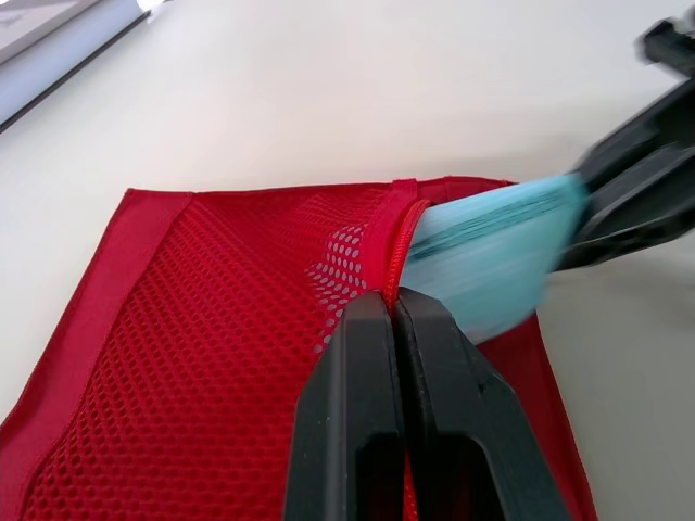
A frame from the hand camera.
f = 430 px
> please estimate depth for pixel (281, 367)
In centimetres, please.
13.7
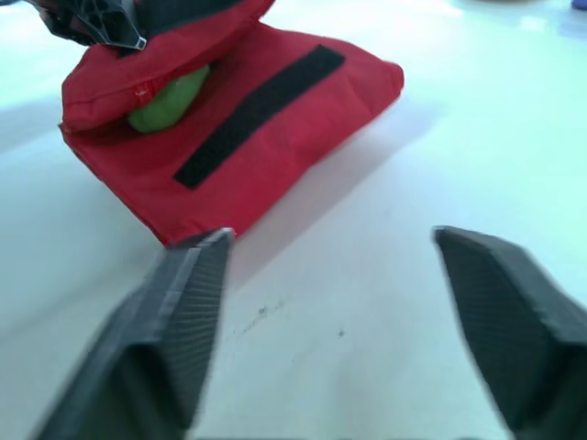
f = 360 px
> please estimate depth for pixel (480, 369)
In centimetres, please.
8.0
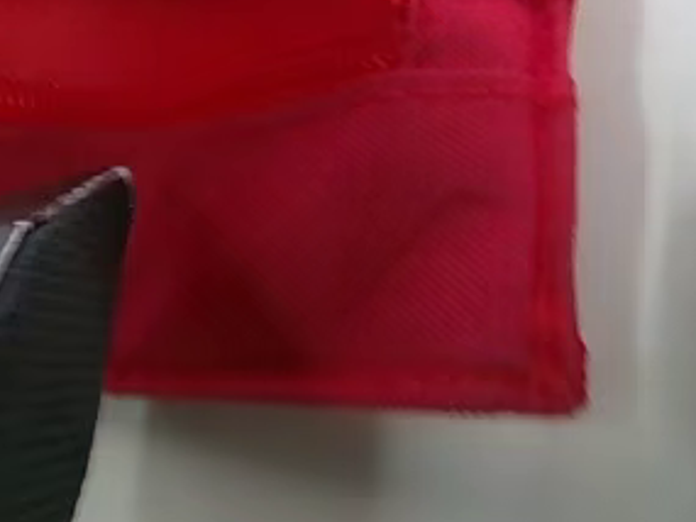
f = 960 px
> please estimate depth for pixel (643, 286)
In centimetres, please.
10.4
